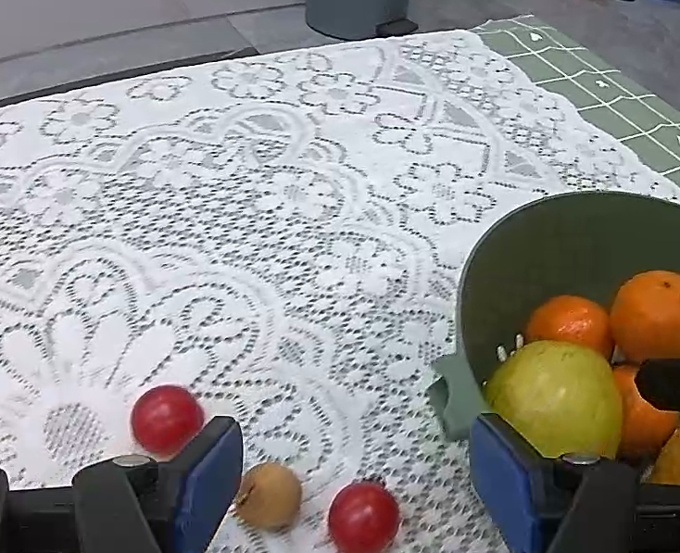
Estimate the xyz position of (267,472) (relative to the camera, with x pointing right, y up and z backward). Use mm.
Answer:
(-29, -78, -266)

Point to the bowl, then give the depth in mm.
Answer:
[574, 241], 328 mm

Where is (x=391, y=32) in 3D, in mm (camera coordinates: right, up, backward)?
(119, 569, -1545)

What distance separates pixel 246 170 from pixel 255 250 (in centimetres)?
7.7

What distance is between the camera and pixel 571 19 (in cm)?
182.7

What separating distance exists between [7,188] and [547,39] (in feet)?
1.738

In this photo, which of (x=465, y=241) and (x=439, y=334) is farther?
(x=465, y=241)

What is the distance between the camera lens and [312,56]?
1.899 feet

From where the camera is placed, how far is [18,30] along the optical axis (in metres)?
1.358

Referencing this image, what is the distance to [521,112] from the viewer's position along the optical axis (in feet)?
1.777

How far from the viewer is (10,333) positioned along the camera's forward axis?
0.331 metres

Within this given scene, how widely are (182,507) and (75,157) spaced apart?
399 mm

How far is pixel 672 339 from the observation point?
0.278 metres

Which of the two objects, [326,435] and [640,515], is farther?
[326,435]

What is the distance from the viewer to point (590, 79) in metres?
0.601

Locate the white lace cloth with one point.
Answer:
(28, 250)

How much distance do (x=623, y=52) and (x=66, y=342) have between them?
1776 millimetres

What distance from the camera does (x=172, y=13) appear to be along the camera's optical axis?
1.521 meters

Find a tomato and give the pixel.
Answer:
[363,521]

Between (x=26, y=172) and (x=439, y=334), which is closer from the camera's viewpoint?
(x=439, y=334)

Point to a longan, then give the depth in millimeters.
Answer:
[269, 496], 262 millimeters
